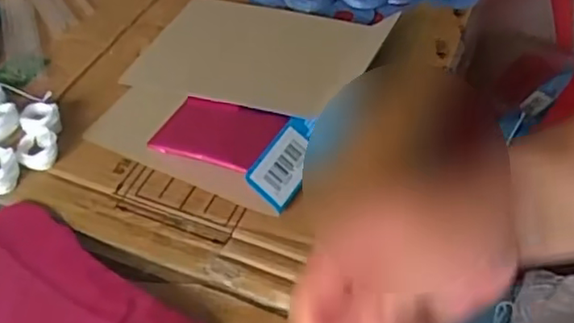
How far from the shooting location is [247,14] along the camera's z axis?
0.513 metres

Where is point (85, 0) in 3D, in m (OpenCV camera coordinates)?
(-0.172, -0.138, 0.538)

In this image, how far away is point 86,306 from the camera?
1.092ft

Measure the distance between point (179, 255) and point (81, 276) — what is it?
5.3cm

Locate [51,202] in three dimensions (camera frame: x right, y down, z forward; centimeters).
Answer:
(-14.3, 2.4, 39.1)

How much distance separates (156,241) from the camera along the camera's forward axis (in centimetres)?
37.0

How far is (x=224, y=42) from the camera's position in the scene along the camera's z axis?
1.715 feet

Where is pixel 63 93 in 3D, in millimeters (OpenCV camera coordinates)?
(-158, -49, 450)

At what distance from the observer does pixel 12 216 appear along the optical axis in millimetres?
380

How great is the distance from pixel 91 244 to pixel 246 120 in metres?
0.122

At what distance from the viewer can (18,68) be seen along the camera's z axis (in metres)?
0.478

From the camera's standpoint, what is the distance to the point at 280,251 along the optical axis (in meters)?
0.362

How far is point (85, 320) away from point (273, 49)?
27.2 centimetres

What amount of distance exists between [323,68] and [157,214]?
203 millimetres

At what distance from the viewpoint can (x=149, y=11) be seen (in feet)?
1.720

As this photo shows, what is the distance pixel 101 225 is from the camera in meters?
0.378
